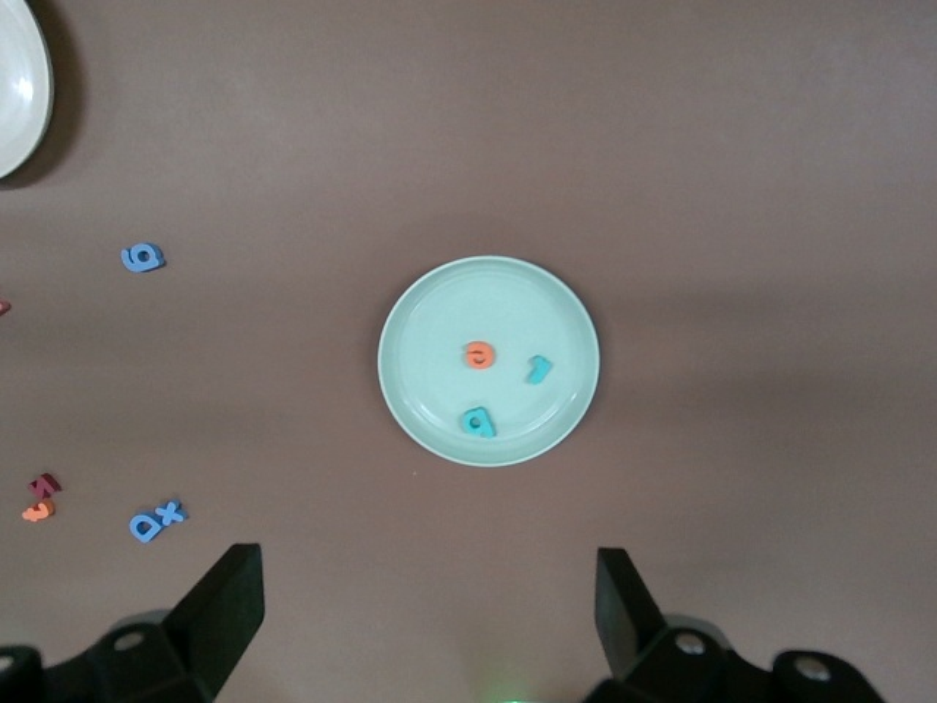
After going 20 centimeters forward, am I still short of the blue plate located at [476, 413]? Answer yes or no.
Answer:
yes
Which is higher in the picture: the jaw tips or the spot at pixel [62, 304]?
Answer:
the spot at pixel [62, 304]
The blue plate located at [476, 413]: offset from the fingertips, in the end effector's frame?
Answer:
19 millimeters right, 41 millimeters down, 375 millimeters forward
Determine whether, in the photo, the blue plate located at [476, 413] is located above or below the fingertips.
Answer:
above
